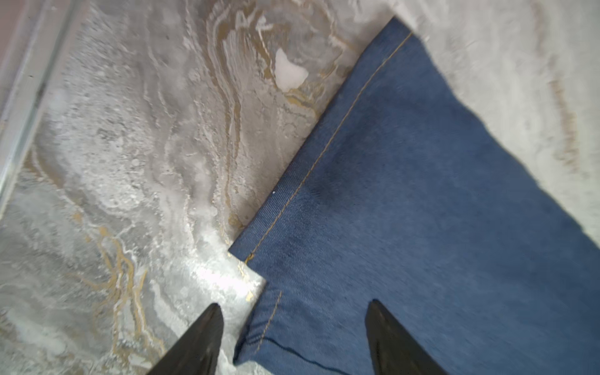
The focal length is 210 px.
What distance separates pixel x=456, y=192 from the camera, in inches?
approx. 5.8 inches

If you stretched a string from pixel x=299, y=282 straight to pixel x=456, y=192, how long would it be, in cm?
approx. 12.6 centimetres

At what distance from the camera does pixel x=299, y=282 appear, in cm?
approx. 14.8 centimetres

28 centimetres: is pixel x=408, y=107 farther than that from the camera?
no

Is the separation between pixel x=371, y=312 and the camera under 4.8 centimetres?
no

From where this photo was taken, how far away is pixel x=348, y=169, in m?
approx. 0.137 metres

